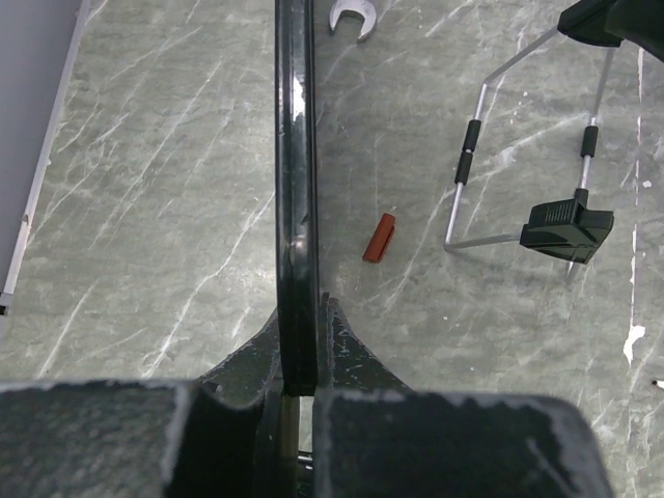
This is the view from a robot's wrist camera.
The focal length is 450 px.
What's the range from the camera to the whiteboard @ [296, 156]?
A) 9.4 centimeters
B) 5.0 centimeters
A)

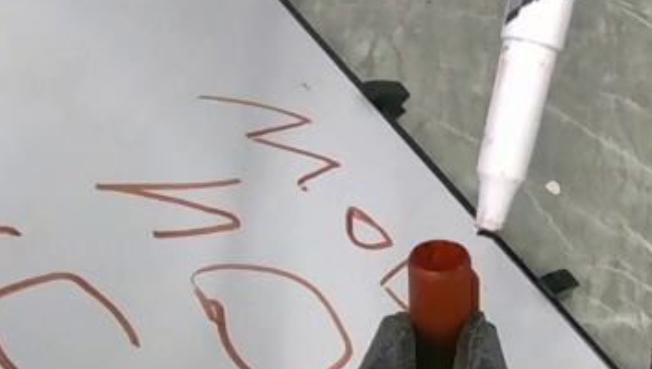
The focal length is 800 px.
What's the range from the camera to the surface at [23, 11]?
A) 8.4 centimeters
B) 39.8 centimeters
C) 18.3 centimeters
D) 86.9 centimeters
B)

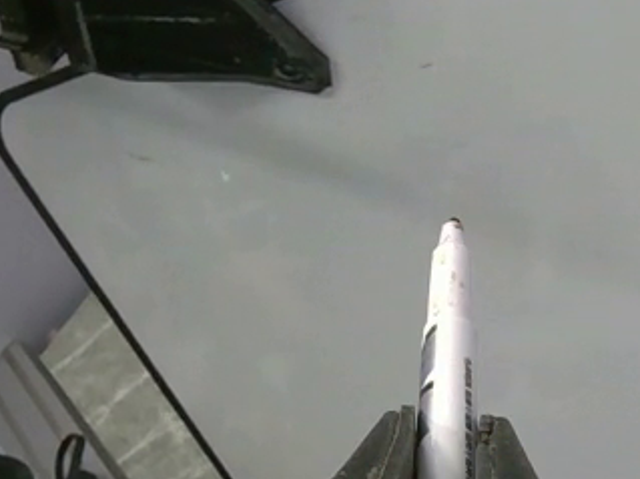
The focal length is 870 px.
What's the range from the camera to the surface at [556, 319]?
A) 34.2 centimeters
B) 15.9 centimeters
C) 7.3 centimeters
A)

